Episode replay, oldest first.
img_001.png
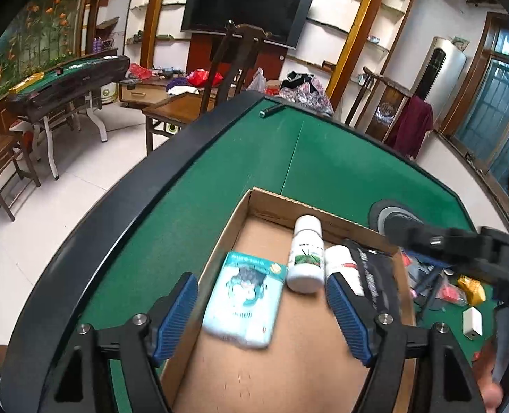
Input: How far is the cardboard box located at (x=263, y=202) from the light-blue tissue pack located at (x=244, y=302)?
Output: They're about 11 centimeters apart.
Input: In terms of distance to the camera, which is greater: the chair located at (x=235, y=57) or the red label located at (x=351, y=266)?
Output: The chair is further away.
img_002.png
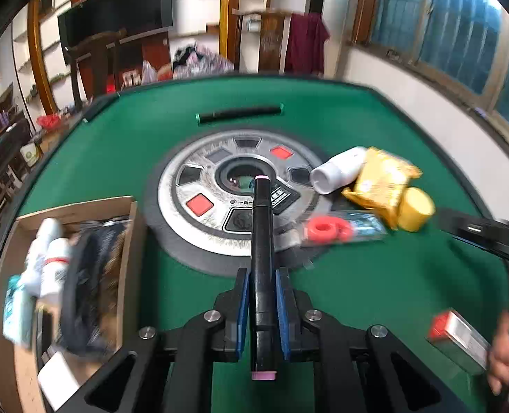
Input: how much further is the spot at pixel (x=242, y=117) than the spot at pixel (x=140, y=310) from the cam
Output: I'd say 19 centimeters.
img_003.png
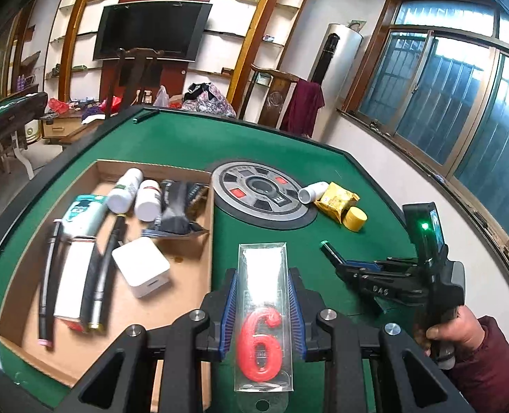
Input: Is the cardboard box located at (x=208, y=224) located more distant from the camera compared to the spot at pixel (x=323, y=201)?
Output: No
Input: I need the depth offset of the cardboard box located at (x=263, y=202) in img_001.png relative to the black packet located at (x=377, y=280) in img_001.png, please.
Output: By about 6 centimeters.
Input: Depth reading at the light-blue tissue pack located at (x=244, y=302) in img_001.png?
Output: Close to 15 centimeters.
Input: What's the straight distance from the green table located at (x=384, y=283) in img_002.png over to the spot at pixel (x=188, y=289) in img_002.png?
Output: Estimated: 16 centimeters.
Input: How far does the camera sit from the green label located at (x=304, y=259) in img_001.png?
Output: The green label located at (x=304, y=259) in img_001.png sits about 18 centimeters away.
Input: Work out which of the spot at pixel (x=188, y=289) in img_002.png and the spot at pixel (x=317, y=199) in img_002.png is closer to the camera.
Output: It's the spot at pixel (x=188, y=289) in img_002.png.
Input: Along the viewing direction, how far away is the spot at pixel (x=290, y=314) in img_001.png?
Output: The spot at pixel (x=290, y=314) in img_001.png sits about 17 centimeters away.
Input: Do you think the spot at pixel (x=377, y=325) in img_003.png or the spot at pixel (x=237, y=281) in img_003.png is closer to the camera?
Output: The spot at pixel (x=237, y=281) in img_003.png is the nearer one.
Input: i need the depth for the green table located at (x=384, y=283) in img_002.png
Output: Maybe 15 centimeters.
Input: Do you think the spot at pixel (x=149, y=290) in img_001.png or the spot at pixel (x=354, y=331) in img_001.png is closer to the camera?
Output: Looks like the spot at pixel (x=354, y=331) in img_001.png.
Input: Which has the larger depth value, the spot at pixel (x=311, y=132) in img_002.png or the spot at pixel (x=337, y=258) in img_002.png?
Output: The spot at pixel (x=311, y=132) in img_002.png is the more distant one.
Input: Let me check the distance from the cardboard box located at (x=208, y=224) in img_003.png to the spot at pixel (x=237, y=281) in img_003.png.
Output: I'd say 14 centimeters.
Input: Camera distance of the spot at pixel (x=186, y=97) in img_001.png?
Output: The spot at pixel (x=186, y=97) in img_001.png sits about 120 centimeters away.
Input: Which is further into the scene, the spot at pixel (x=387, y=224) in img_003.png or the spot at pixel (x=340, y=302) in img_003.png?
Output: Farther: the spot at pixel (x=387, y=224) in img_003.png
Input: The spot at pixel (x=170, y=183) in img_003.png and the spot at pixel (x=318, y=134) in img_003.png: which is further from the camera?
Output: The spot at pixel (x=318, y=134) in img_003.png is the farther one.
